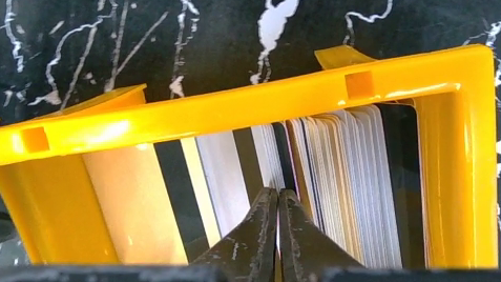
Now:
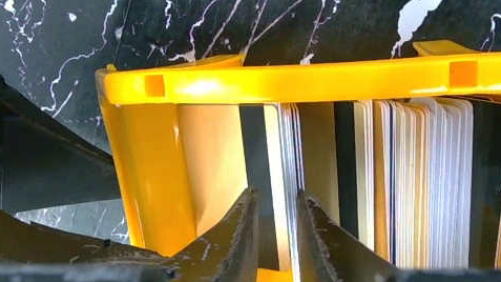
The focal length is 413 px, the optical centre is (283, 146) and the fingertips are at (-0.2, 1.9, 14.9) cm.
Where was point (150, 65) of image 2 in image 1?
[14, 115]
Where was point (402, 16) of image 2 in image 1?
[262, 26]
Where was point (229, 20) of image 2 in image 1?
[87, 54]
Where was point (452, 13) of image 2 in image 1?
[309, 16]
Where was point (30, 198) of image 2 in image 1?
out of view
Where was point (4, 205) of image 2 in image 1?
out of view
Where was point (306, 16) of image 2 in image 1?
[166, 38]
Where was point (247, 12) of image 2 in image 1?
[104, 42]
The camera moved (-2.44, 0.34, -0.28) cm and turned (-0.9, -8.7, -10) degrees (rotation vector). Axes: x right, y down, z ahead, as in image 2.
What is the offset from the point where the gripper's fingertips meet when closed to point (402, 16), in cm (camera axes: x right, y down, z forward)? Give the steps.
Same point in image 1: (262, 26)
Lens distortion: small
With the camera's turn undone = (262, 26) rotated by (0.9, 8.7, 10) degrees = (347, 22)
Shift in x = 347 - 402 = -55 px
Pixels from centre = 347 - 283 = 64 px
Depth = (focal length × move right - pixels from centre × move ahead) / shift = (413 × (-2.44) - 64 × (-0.28)) / (-55) = (-1007.72 - (-17.92)) / (-55) = -989.8 / (-55) = 18.0 cm
Right of the camera = (x - centre x) × depth / focal length = (402 - 283) × 18.0 / 413 = 5.2 cm
Down from the camera = (y - centre y) × depth / focal length = (16 - 146) × 18.0 / 413 = -5.7 cm
From the fingertips = (right, down, depth) - fingertips = (5.2, -5.7, 18.0) - (-0.2, 1.9, 14.9) = (5.4, -7.6, 3.1) cm
Between the fingers? no
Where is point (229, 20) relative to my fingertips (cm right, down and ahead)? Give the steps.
Same point in image 1: (87, 54)
Lens distortion: small
With the camera's turn undone = (87, 54) rotated by (0.9, 8.7, 10) degrees = (176, 27)
Shift in x = 176 - 229 = -53 px
Pixels from centre = 176 - 283 = -107 px
Depth = (focal length × move right - pixels from centre × move ahead) / shift = (413 × (-2.44) - (-107) × (-0.28)) / (-53) = (-1007.72 - 29.96) / (-53) = -1037.68 / (-53) = 19.6 cm
Right of the camera = (x - centre x) × depth / focal length = (229 - 283) × 19.6 / 413 = -2.6 cm
Down from the camera = (y - centre y) × depth / focal length = (20 - 146) × 19.6 / 413 = -6.0 cm
From the fingertips = (right, down, depth) - fingertips = (-2.6, -6.0, 19.6) - (-0.2, 1.9, 14.9) = (-2.4, -7.9, 4.7) cm
Between the fingers? no
